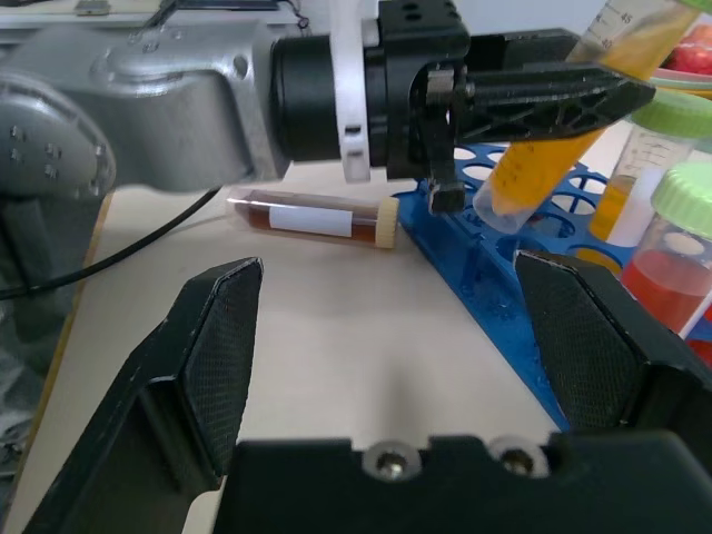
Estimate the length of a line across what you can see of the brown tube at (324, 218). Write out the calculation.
Real size ≈ 10.0 cm
Endpoints: (241, 213), (395, 223)
Apparent size = √((395 − 241)² + (223 − 213)²) = 154 px
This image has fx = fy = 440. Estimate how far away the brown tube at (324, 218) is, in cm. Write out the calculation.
Depth = focal length × real size / apparent size = 440 × 10.0 / 154 = 28.6 cm
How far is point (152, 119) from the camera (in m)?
0.147
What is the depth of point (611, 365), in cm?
6.8
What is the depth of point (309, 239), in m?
0.288
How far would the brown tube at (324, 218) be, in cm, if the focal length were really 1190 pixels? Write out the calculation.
Depth = focal length × real size / apparent size = 1190 × 10.0 / 154 = 77.3 cm
